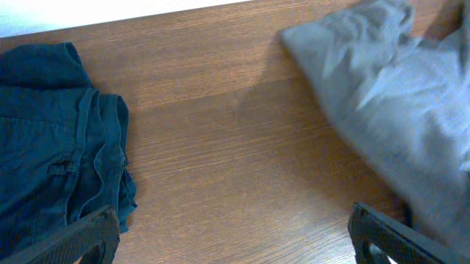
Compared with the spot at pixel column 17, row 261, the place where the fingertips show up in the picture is higher.
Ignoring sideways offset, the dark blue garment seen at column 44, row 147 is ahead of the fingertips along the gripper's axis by 18 cm.
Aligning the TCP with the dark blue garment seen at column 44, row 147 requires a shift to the left.
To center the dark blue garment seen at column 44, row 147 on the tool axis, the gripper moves 24 cm left and 7 cm down.
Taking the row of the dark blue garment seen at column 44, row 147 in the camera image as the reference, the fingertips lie below it.
